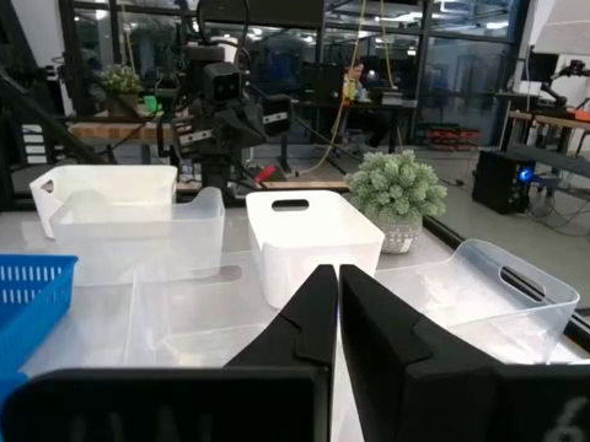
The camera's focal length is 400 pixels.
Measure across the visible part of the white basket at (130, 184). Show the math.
Actual span ≈ 20.4 cm
Edges: (37, 207), (175, 168)
Span in the image = √((175 - 37)² + (207 - 168)²) = 143 px
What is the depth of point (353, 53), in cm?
420.8
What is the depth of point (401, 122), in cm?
451.4
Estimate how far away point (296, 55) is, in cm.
409.6
